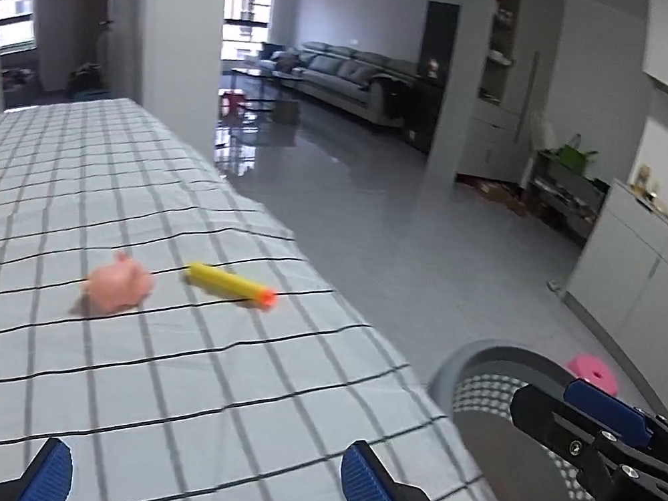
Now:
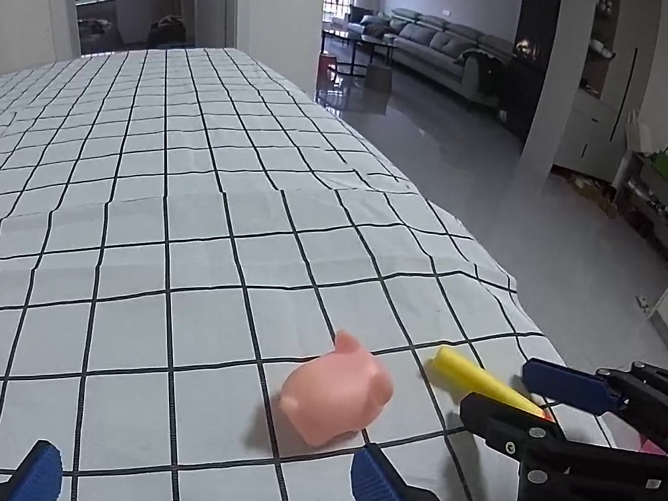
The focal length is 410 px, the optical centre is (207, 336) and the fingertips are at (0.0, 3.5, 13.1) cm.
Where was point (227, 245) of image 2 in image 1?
[78, 232]
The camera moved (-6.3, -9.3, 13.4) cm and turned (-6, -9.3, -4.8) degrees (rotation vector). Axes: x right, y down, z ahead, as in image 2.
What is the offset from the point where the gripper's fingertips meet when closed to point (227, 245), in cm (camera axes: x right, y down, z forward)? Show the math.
In image 1: (78, 232)
Lens distortion: too large to triangulate
Estimated depth ≈ 23.4 cm
Right of the camera = (x − centre x) × depth / focal length = (227 − 207) × 23.4 / 410 = 1.1 cm
Down from the camera = (y − centre y) × depth / focal length = (245 − 336) × 23.4 / 410 = -5.2 cm
From the fingertips = (right, down, depth) − fingertips = (1.1, -5.2, 23.4) − (0.0, 3.5, 13.1) = (1.1, -8.7, 10.3) cm
Between the fingers? no
